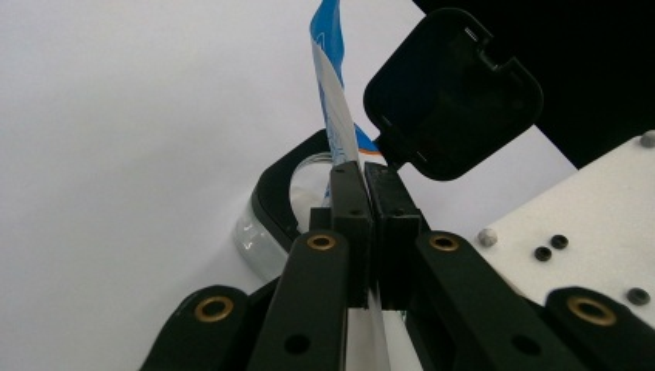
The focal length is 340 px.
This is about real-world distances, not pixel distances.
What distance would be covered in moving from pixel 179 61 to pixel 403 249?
261 mm

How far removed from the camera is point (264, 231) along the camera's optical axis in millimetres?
170

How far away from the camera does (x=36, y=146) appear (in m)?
0.204

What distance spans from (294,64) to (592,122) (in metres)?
0.611

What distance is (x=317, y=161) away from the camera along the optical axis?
18.6 cm

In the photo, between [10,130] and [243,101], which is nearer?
[10,130]

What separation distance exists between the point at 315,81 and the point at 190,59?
0.365 ft

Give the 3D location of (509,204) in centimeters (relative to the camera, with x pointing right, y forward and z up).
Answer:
(19.3, 35.6, -2.0)

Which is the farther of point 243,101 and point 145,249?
point 243,101

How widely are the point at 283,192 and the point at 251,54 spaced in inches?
7.48

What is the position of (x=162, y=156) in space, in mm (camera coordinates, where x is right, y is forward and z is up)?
(-114, 232, 20)

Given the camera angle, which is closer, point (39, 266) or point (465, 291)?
point (465, 291)

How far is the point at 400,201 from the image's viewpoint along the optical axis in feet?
0.291

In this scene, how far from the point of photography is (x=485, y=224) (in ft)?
1.080

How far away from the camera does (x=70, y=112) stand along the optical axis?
221 millimetres

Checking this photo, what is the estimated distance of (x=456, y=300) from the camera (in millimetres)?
57

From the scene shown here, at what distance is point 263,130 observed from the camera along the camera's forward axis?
274 mm
